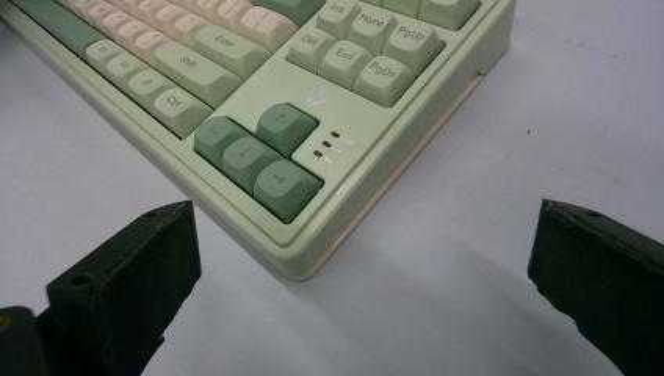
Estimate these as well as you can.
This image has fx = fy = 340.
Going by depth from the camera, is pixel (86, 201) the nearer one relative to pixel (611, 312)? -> nope
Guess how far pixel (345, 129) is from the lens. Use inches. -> roughly 5.0in
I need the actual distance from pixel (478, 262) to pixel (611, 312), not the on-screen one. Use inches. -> roughly 2.0in
